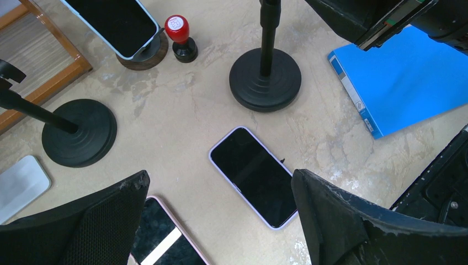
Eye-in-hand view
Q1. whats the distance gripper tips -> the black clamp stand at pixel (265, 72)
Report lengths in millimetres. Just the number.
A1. 242

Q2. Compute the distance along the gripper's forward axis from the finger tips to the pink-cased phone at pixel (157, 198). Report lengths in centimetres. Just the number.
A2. 8.0

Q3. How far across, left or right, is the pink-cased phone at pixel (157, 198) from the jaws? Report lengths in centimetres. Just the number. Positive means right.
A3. -10.8

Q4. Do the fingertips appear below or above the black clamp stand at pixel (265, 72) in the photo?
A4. below

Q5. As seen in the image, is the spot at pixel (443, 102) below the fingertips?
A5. no

